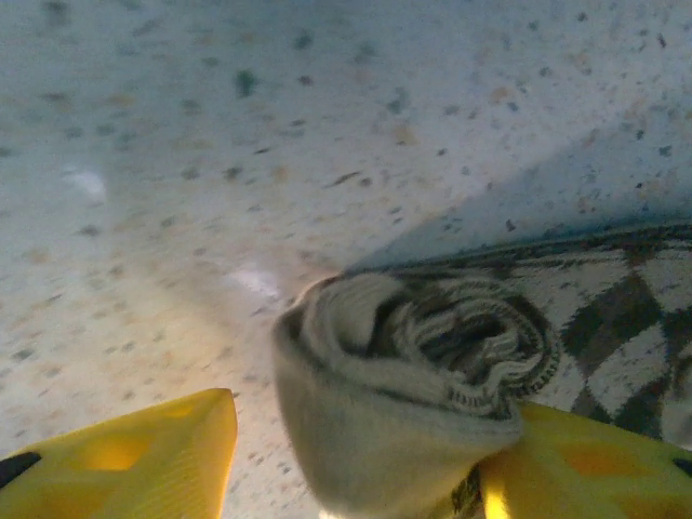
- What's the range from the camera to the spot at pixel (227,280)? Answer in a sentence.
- It's about 8.9 cm away.
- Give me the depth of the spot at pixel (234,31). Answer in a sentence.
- It's about 6.6 cm away.
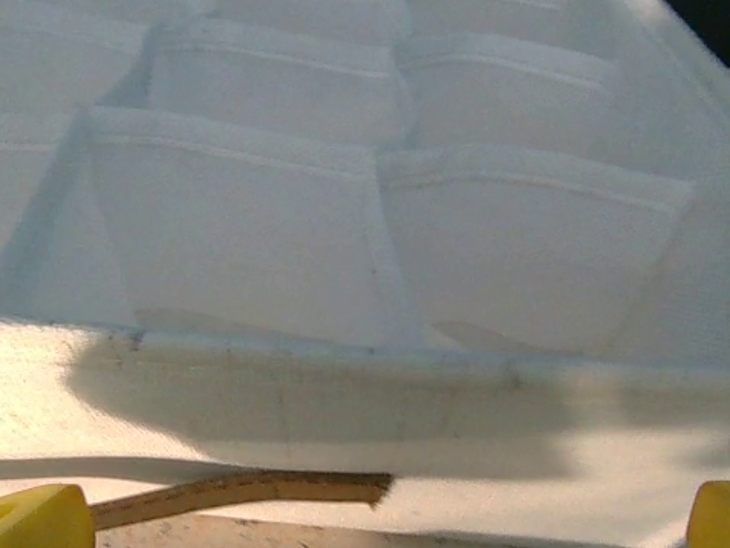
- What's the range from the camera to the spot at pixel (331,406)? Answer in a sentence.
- It's about 9.6 cm away.
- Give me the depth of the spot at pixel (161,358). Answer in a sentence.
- It's about 8.7 cm away.
